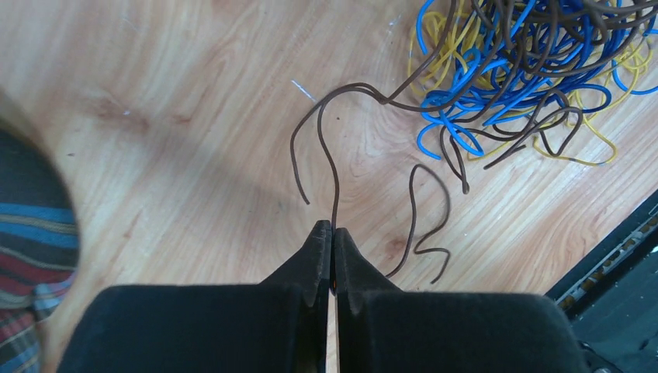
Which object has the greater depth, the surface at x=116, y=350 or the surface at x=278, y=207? The surface at x=278, y=207, I'd say.
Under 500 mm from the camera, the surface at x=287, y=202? yes
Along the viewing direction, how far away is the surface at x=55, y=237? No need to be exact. That's 173 mm.
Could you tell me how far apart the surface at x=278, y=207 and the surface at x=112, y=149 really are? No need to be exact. Best guess: 91 mm.
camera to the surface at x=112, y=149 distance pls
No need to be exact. 172 mm, roughly.
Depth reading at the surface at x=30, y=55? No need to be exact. Close to 154 mm.
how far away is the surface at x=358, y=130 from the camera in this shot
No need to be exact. 181 mm.
